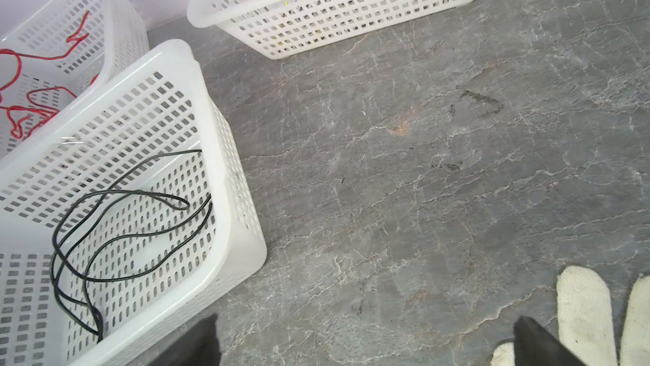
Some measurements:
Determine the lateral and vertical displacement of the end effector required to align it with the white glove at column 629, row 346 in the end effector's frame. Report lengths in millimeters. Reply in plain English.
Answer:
To line the gripper up with the white glove at column 629, row 346 in its own frame, it should move 167 mm to the right and 94 mm down.
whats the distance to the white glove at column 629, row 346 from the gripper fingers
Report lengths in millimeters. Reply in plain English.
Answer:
The white glove at column 629, row 346 sits 200 mm from the gripper's fingertips.
